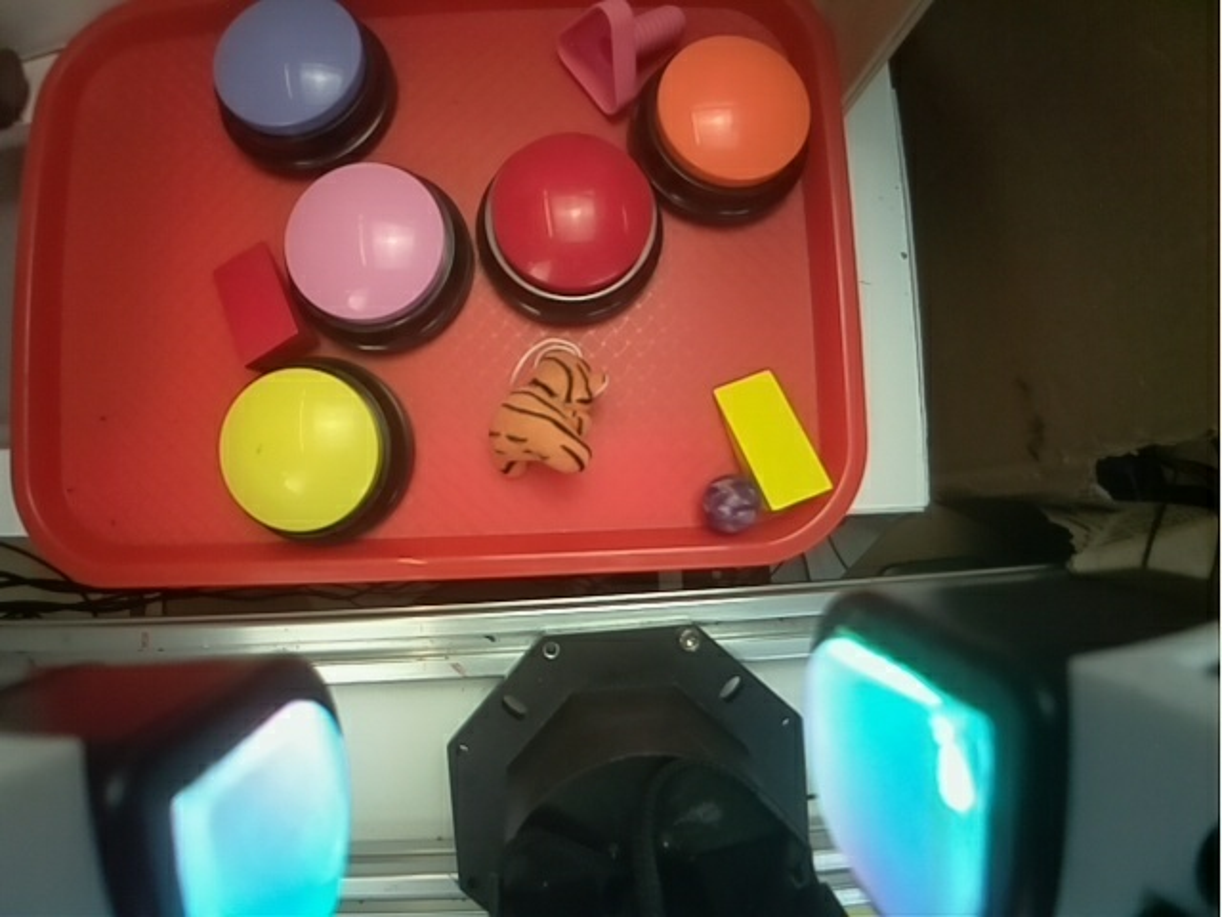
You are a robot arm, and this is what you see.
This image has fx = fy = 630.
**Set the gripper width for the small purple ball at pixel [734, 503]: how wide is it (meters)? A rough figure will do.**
About 0.03 meters.

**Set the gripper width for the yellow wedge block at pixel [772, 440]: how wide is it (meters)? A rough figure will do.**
About 0.03 meters.

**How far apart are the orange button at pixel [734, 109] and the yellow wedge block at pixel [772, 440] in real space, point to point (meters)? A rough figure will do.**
About 0.15 meters.

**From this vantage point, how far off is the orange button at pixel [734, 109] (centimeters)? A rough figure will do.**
About 27 centimeters.

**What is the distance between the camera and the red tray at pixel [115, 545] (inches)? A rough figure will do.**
About 11 inches.

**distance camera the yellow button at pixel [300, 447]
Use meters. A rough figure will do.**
About 0.26 meters.

